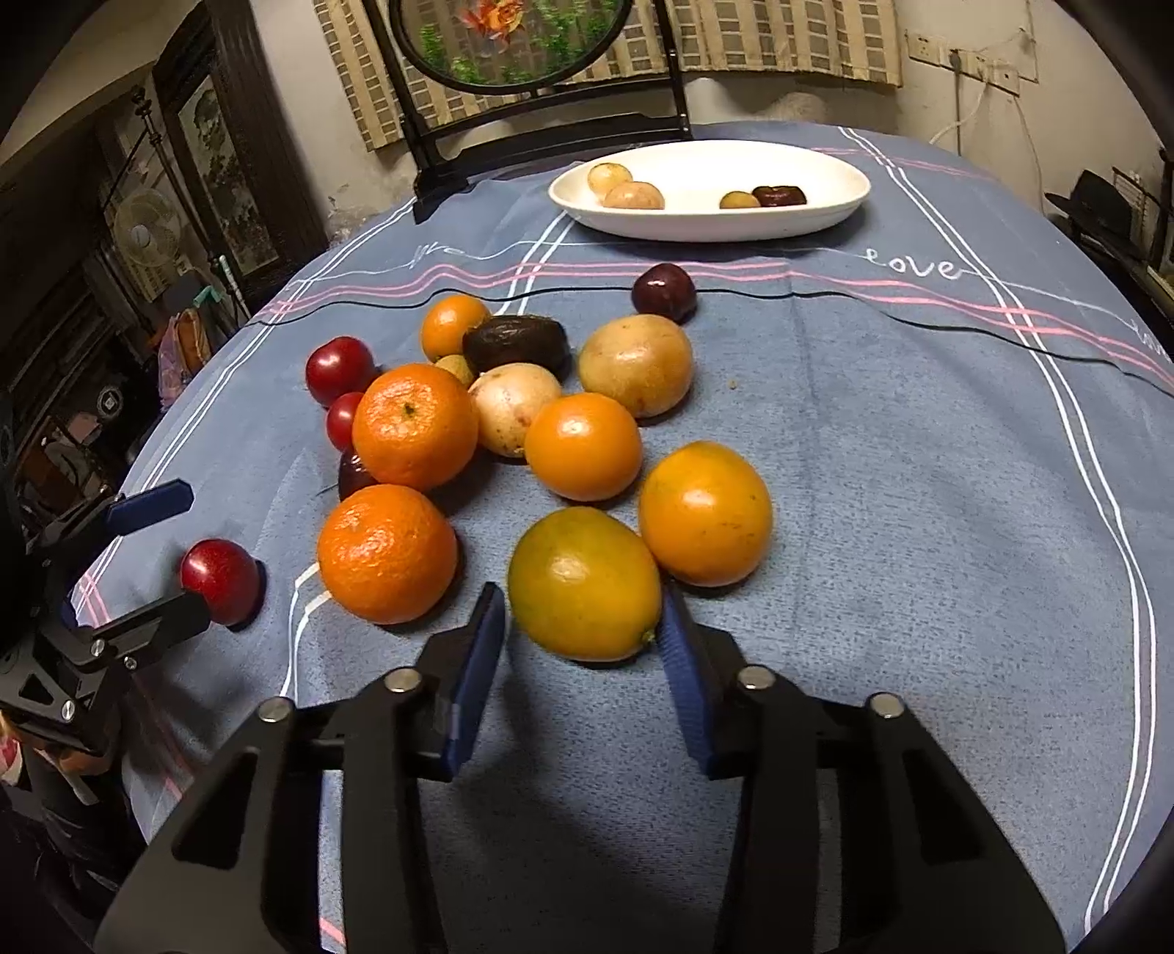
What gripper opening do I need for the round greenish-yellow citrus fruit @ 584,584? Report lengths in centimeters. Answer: about 3.8 cm
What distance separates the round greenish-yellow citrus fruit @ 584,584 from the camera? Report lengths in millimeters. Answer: about 100 mm
